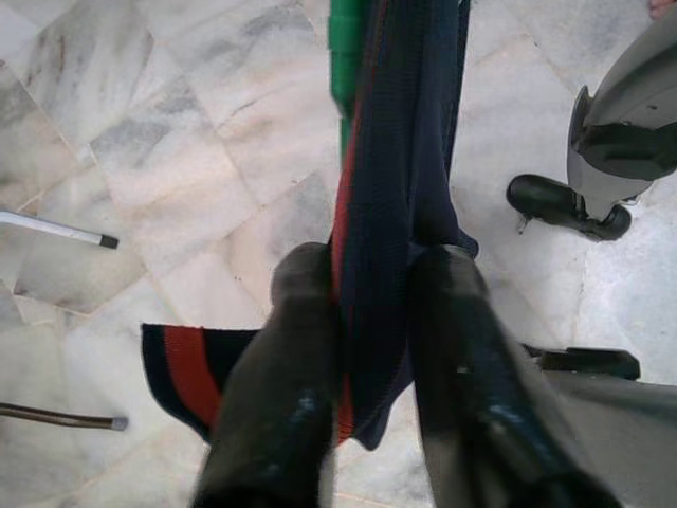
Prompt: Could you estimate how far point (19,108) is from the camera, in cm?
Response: 96.6

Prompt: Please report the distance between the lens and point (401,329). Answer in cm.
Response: 8.4

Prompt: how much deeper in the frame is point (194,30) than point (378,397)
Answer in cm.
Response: 80.6

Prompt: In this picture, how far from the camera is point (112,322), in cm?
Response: 86.4

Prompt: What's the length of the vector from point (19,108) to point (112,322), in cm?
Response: 55.7

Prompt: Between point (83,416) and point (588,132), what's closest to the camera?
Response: point (588,132)

